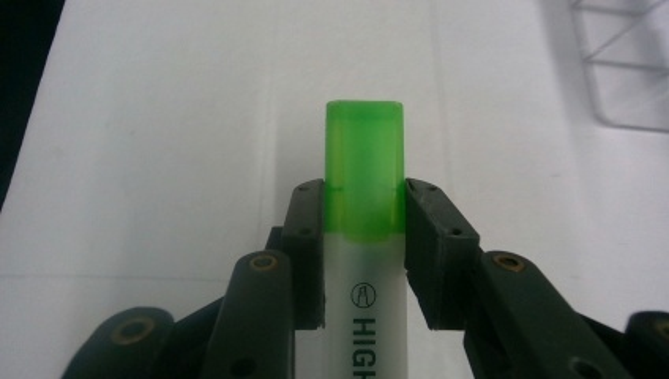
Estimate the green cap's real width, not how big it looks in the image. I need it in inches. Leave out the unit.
0.9

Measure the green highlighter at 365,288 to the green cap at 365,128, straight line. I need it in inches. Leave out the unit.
1.7

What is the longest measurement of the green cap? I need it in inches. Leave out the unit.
1.5

